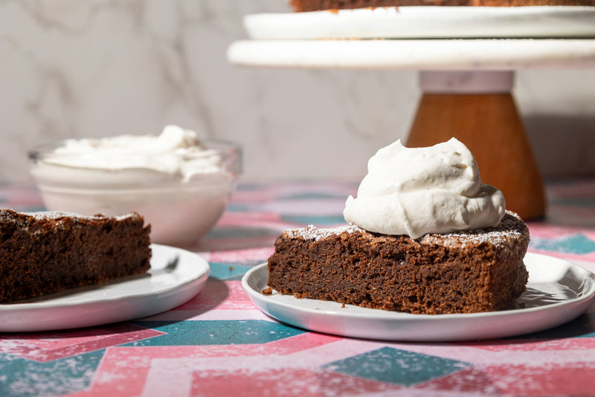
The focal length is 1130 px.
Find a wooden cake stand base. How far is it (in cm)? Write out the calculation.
Position in the image: (483, 132)
Endpoints: (431, 72), (544, 214)
Apparent size = sqrt((544 - 431)**2 + (214 - 72)**2) = 181 px
Actual size ~ 11.9 cm
Depth = focal length * actual size / apparent size = 1130 * 11.9 / 181 = 74.3 cm
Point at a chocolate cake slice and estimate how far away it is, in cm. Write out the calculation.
Position in the image: (406, 267)
Endpoints: (270, 267), (526, 272)
Apparent size = sqrt((526 - 270)**2 + (272 - 267)**2) = 256 px
Actual size ~ 11.4 cm
Depth = focal length * actual size / apparent size = 1130 * 11.4 / 256 = 50.3 cm
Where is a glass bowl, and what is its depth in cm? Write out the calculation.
Position in the image: (141, 188)
Endpoints: (34, 179), (230, 194)
Apparent size = sqrt((230 - 34)**2 + (194 - 179)**2) = 197 px
Actual size ~ 11.1 cm
Depth = focal length * actual size / apparent size = 1130 * 11.1 / 197 = 63.7 cm
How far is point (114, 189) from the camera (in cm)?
63.0
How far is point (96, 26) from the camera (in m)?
0.904
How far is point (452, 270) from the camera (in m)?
0.493
